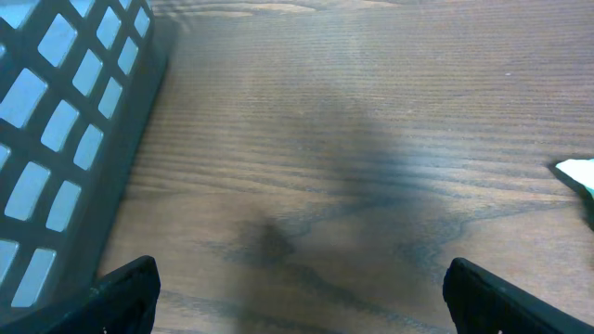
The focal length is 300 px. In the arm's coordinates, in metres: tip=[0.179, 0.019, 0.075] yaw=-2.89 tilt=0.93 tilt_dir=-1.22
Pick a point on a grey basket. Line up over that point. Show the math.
Grey basket: pixel (83, 61)
Spot straight below the gripper: (316, 293)
Offset right in the image ~ -0.119 m
Offset up in the image ~ 0.111 m
Image right, in the arm's axes = (cos(yaw), sin(yaw)) = (cos(-2.89), sin(-2.89)) = (-0.969, -0.249)
Image up, in the arm's axes = (-sin(yaw), cos(yaw)) = (0.249, -0.969)
Move = offset right * image right + offset up * image up = -0.119 * (-0.969, -0.249) + 0.111 * (0.249, -0.969) = (0.143, -0.078) m
Goal = tip + move = (0.179, 0.019) + (0.143, -0.078) = (0.322, -0.059) m
Length of the move = sqrt(0.143**2 + (-0.078)**2) = 0.163 m
Lined up before moving (within 0.02 m)? 0.163 >= 0.02, so no
